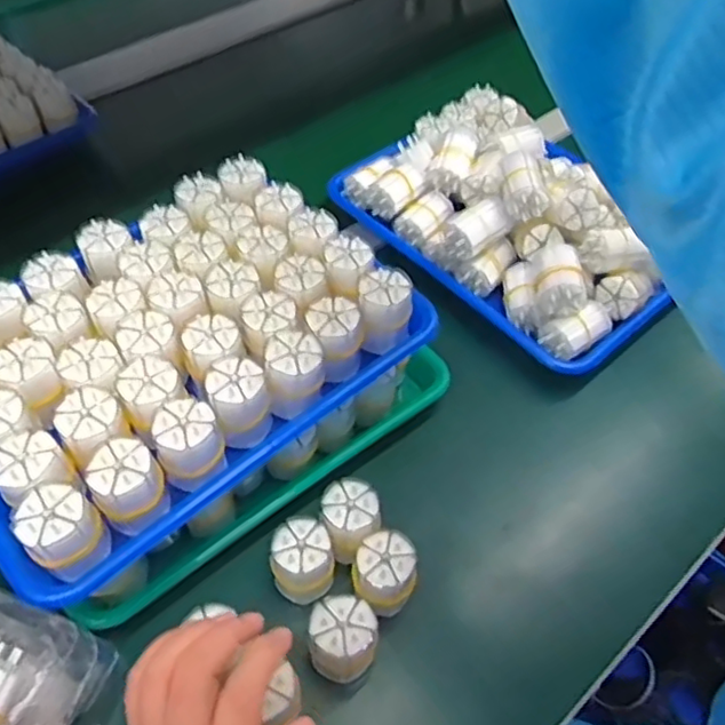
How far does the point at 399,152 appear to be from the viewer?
2.365 ft

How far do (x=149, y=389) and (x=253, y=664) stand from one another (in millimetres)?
183

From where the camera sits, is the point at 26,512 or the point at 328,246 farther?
the point at 328,246

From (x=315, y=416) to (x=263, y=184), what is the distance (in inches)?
7.90

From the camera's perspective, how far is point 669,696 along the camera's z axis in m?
0.660

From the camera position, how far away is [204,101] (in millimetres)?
824

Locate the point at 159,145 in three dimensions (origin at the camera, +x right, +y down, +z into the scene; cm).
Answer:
(-24.7, -26.4, 83.8)

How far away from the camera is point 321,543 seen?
1.455 feet

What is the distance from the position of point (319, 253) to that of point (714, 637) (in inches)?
22.35

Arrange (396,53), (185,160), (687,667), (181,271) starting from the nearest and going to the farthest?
(181,271), (687,667), (396,53), (185,160)

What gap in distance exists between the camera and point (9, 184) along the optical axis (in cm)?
78.5

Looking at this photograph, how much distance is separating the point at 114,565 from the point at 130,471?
0.214 ft

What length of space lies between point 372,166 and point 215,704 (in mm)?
546

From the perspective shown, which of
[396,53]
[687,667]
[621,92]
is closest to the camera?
[621,92]

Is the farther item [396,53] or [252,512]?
[396,53]

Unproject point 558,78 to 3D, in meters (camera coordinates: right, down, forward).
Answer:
(0.070, -0.102, 0.248)

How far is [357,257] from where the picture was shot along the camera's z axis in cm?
50.4

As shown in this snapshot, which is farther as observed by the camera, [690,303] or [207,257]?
[207,257]

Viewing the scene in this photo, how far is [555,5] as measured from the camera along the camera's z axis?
0.745 ft

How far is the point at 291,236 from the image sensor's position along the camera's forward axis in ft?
1.711

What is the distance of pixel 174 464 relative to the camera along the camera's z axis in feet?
1.402

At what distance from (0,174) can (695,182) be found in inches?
30.35

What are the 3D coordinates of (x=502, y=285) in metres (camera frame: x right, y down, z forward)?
(0.130, -0.072, 0.638)
